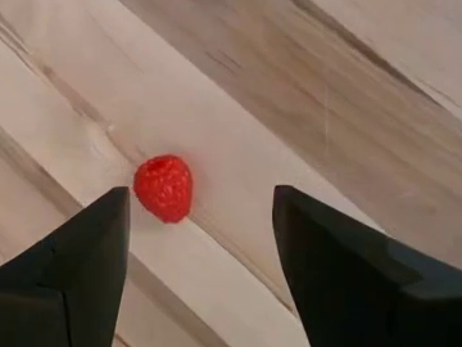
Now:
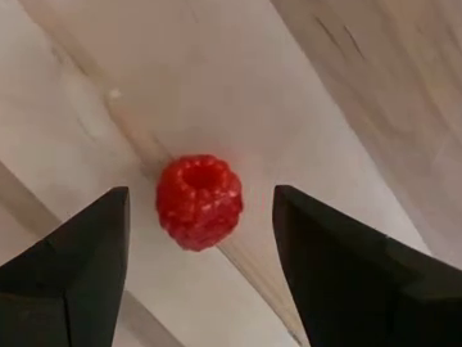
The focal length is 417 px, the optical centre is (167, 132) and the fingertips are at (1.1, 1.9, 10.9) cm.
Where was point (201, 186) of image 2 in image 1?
[157, 170]
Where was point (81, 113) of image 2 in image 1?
[96, 145]
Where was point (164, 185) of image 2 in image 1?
[137, 176]
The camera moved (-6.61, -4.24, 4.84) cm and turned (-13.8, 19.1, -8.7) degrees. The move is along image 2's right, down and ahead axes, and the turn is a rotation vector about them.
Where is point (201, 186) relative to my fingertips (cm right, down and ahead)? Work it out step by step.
Same point in image 1: (157, 170)
Lens distortion: small
Corrected for the turn = (157, 170) rotated by (13.8, -19.1, 8.7) degrees = (12, 54)
Disparity in x = 12 - 201 = -189 px
Pixels from centre = 12 - 167 = -155 px
Depth = (focal length × move right - pixels from centre × move ahead) / disparity = (417 × (-6.61) - (-155) × 4.84) / (-189) = (-2756.37 - (-750.2)) / (-189) = -2006.17 / (-189) = 10.6 cm
Right of the camera = (x - centre x) × depth / focal length = (201 - 167) × 10.6 / 417 = 0.9 cm
Down from the camera = (y - centre y) × depth / focal length = (186 - 132) × 10.6 / 417 = 1.4 cm
Offset = (right, down, depth) - fingertips = (0.9, 1.4, 10.6) - (1.1, 1.9, 10.9) = (-0.2, -0.5, -0.3) cm
Between the fingers? yes
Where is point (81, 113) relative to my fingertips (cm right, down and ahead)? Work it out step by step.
Same point in image 1: (96, 145)
Lens distortion: small
Corrected for the turn = (96, 145) rotated by (13.8, -19.1, 8.7) degrees = (-59, 13)
Disparity in x = -59 - 81 = -140 px
Pixels from centre = -59 - 167 = -226 px
Depth = (focal length × move right - pixels from centre × move ahead) / disparity = (417 × (-6.61) - (-226) × 4.84) / (-140) = (-2756.37 - (-1093.84)) / (-140) = -1662.53 / (-140) = 11.9 cm
Right of the camera = (x - centre x) × depth / focal length = (81 - 167) × 11.9 / 417 = -2.5 cm
Down from the camera = (y - centre y) × depth / focal length = (113 - 132) × 11.9 / 417 = -0.5 cm
Offset = (right, down, depth) - fingertips = (-2.5, -0.5, 11.9) - (1.1, 1.9, 10.9) = (-3.6, -2.4, 1.0) cm
Between the fingers? no
